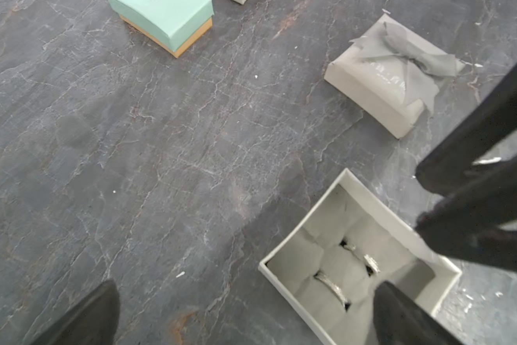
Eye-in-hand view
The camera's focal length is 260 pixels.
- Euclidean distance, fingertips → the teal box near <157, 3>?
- approx. 8.5 in
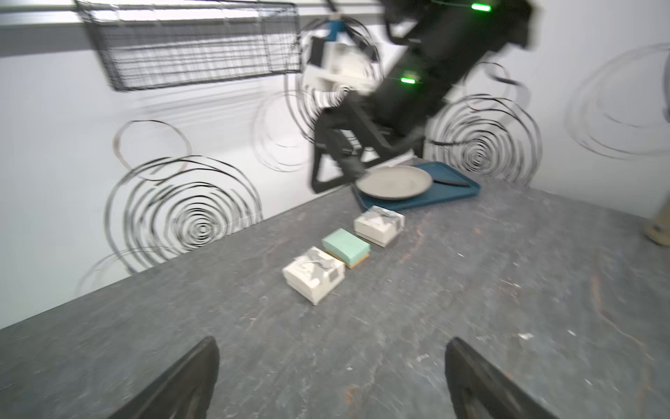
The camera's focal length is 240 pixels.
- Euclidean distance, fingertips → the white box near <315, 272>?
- approx. 11.3 in
